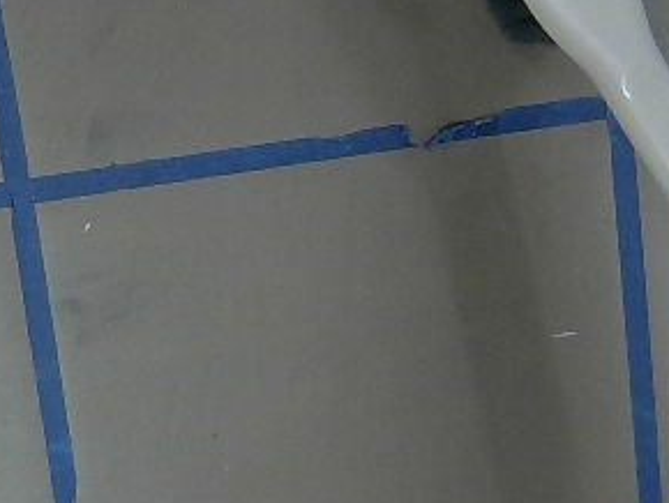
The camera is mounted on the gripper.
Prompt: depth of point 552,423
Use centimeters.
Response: 46.0

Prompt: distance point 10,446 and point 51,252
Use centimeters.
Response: 8.0

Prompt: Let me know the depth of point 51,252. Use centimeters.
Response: 40.7

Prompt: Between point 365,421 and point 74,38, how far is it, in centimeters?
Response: 19.2

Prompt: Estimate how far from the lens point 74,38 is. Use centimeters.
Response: 39.0

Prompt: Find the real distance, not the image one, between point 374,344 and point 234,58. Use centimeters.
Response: 12.8

